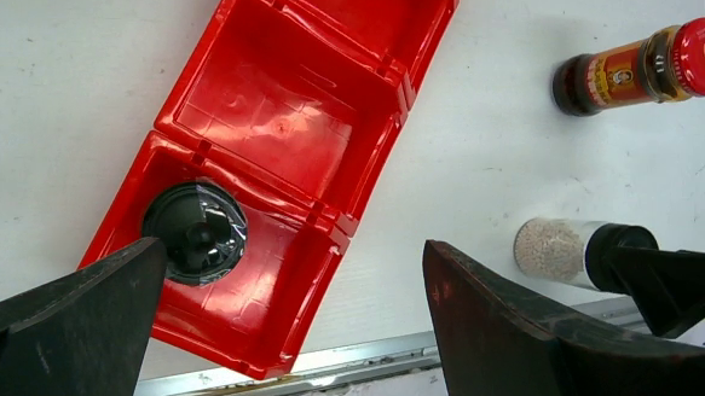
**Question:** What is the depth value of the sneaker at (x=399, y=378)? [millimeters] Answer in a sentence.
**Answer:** There isn't a sneaker in this view.

**Question:** So is the red bin at (x=318, y=83) left of the fingers, or right of them? Answer in a sentence.
**Answer:** To reach the red bin at (x=318, y=83), the hand has to go right.

